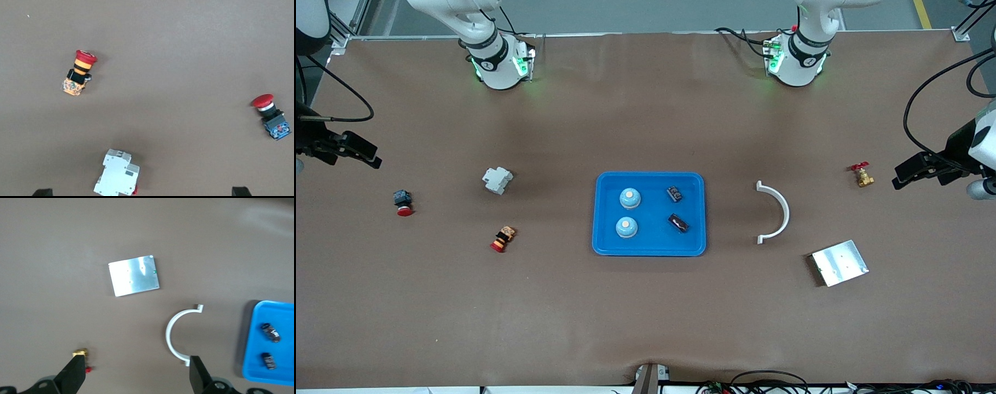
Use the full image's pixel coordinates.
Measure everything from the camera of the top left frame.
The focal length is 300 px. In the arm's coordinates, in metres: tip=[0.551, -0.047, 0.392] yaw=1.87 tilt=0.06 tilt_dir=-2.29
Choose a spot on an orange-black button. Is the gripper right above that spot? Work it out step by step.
Orange-black button: pixel (78, 73)
Where the gripper would land: (161, 101)
Error right in the image ≈ -0.144 m
Error up in the image ≈ 0.053 m
Image right, in the arm's axes = (cos(yaw), sin(yaw)) = (cos(1.87), sin(1.87)) = (-0.295, 0.956)
Image up, in the arm's axes = (-sin(yaw), cos(yaw)) = (-0.956, -0.295)
Move = error right × image right + error up × image up = -0.144 × (-0.295, 0.956) + 0.053 × (-0.956, -0.295) = (-0.008, -0.153) m
Target = tip + move = (0.551, -0.047) + (-0.008, -0.153) = (0.543, -0.200) m
Distance to move = √((-0.008)² + (-0.153)²) = 0.153 m
Lined up (within 0.02 m)? 0.153 ≥ 0.02, so no
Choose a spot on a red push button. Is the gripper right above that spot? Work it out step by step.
Red push button: pixel (270, 116)
Where the gripper would land: (161, 101)
Error right in the image ≈ 0.195 m
Error up in the image ≈ -0.028 m
Image right, in the arm's axes = (cos(yaw), sin(yaw)) = (cos(1.87), sin(1.87)) = (-0.295, 0.956)
Image up, in the arm's axes = (-sin(yaw), cos(yaw)) = (-0.956, -0.295)
Move = error right × image right + error up × image up = 0.195 × (-0.295, 0.956) + (-0.028) × (-0.956, -0.295) = (-0.031, 0.195) m
Target = tip + move = (0.551, -0.047) + (-0.031, 0.195) = (0.520, 0.148) m
Distance to move = √((-0.031)² + 0.195²) = 0.197 m
Lined up (within 0.02 m)? 0.197 ≥ 0.02, so no
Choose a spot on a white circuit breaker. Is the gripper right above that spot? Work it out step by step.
White circuit breaker: pixel (116, 174)
Where the gripper would land: (161, 101)
Error right in the image ≈ -0.080 m
Error up in the image ≈ -0.126 m
Image right, in the arm's axes = (cos(yaw), sin(yaw)) = (cos(1.87), sin(1.87)) = (-0.295, 0.956)
Image up, in the arm's axes = (-sin(yaw), cos(yaw)) = (-0.956, -0.295)
Move = error right × image right + error up × image up = -0.080 × (-0.295, 0.956) + (-0.126) × (-0.956, -0.295) = (0.144, -0.039) m
Target = tip + move = (0.551, -0.047) + (0.144, -0.039) = (0.695, -0.086) m
Distance to move = √(0.144² + (-0.039)²) = 0.149 m
Lined up (within 0.02 m)? 0.149 ≥ 0.02, so no
